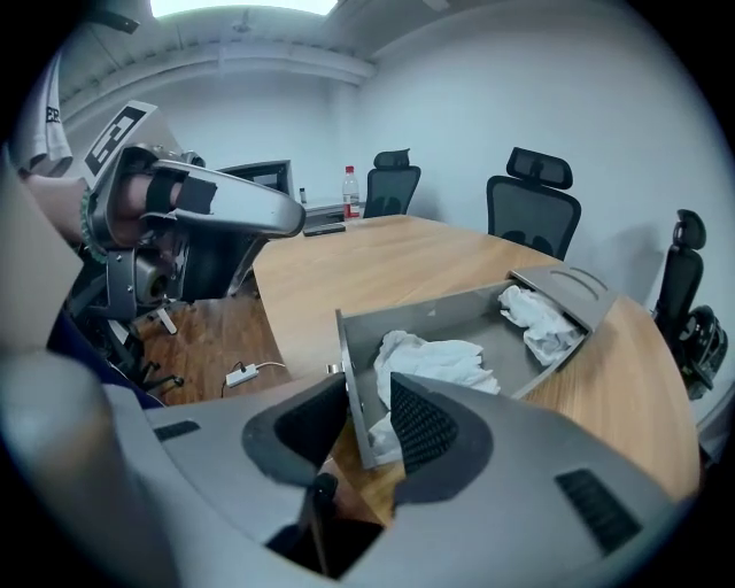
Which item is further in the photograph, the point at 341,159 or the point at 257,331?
the point at 341,159

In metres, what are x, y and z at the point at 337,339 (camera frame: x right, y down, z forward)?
(-0.033, 0.053, 0.187)

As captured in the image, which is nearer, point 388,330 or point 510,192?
point 388,330

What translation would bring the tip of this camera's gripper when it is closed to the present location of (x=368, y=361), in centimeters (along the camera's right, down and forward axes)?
(0.8, 0.9, 4.0)

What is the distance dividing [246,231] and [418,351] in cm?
15.5

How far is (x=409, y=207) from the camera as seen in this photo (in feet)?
5.65

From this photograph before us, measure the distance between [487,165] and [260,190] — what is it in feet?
5.37

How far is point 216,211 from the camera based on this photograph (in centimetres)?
7.4

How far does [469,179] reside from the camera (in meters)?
1.17

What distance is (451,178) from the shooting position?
4.178 feet

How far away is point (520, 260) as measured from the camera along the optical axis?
388 mm

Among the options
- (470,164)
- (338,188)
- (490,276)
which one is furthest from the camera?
(338,188)

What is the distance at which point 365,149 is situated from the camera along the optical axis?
1.78m

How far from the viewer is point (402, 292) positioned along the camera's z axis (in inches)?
10.38

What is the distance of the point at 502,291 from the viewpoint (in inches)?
7.05

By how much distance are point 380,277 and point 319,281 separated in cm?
10.7

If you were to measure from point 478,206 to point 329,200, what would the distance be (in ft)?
5.44

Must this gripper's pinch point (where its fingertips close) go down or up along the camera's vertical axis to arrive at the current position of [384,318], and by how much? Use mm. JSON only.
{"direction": "up", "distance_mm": 28}

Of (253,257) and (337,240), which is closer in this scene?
(253,257)

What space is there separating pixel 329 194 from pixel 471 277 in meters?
2.60

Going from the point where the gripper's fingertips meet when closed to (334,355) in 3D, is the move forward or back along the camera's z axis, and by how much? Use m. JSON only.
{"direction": "forward", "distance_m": 0.063}

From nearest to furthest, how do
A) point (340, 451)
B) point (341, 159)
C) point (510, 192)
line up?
point (340, 451) < point (510, 192) < point (341, 159)

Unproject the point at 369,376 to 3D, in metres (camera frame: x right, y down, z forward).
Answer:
(0.002, 0.072, 0.138)

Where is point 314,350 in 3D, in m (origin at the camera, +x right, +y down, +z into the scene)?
(-0.055, 0.063, 0.173)

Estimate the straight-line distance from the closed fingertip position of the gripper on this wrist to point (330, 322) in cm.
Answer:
11.2

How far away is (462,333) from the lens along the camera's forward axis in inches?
6.20

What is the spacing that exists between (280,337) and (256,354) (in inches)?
44.72
